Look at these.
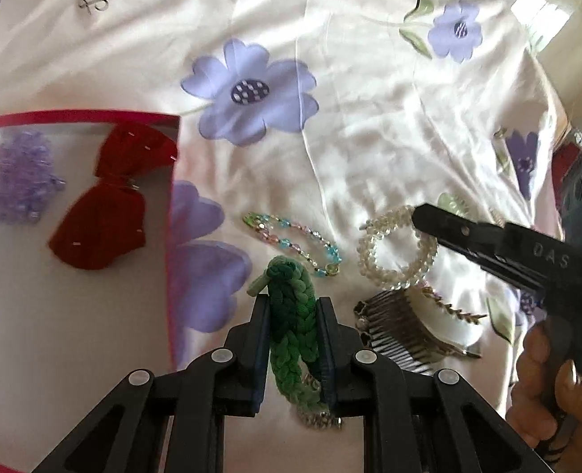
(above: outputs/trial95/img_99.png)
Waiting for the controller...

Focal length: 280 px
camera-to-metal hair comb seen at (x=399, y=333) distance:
194 mm.
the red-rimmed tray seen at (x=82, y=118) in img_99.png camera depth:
177 mm.
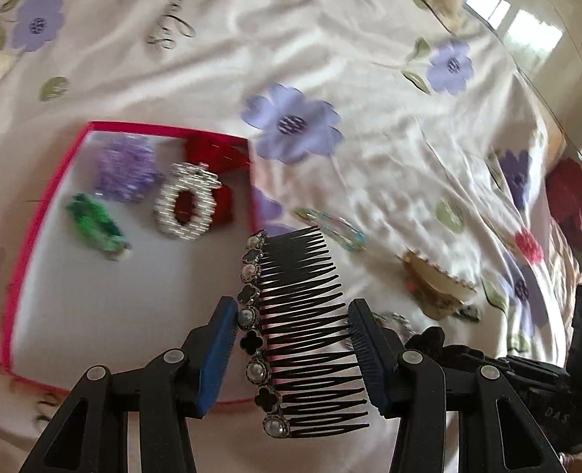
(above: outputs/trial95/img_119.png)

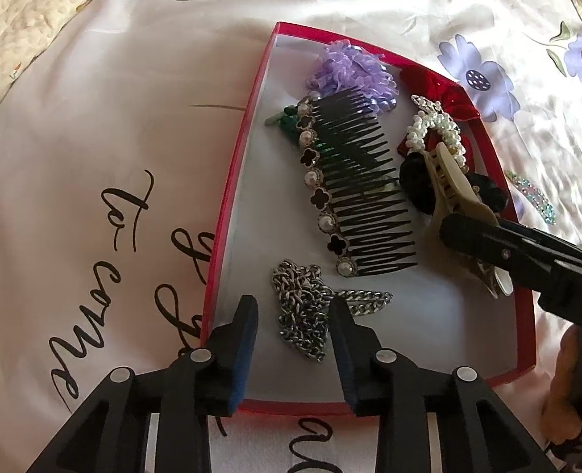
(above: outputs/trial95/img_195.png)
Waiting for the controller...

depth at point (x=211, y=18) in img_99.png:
264 mm.
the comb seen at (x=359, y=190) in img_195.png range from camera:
144 mm.
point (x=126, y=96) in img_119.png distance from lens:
298 mm.
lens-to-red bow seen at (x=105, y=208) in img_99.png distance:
156 mm.
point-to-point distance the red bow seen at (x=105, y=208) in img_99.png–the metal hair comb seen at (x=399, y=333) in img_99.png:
235 mm.
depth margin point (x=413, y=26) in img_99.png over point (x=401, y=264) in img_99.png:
130 mm.
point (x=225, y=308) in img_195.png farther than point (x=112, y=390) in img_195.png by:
65 mm.
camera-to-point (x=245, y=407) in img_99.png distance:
68 mm.
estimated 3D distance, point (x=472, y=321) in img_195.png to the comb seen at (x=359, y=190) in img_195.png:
116 mm.
